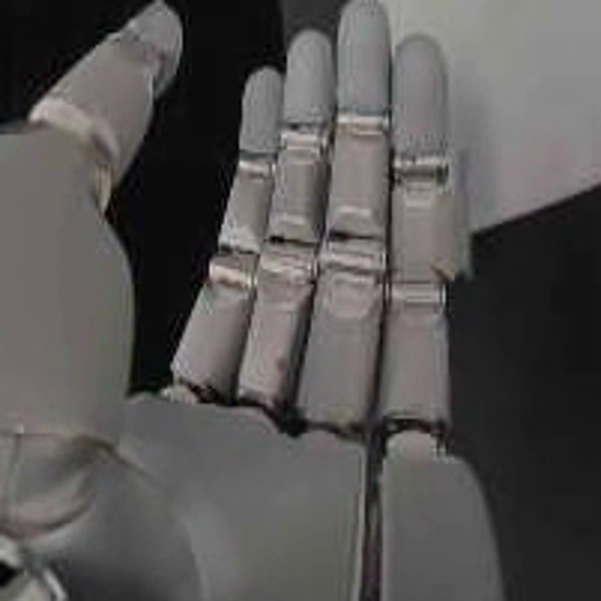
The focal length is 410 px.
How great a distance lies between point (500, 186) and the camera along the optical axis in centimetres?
16.0

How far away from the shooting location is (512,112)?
148 mm

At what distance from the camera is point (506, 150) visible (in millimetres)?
154

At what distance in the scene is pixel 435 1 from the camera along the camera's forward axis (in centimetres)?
17.4
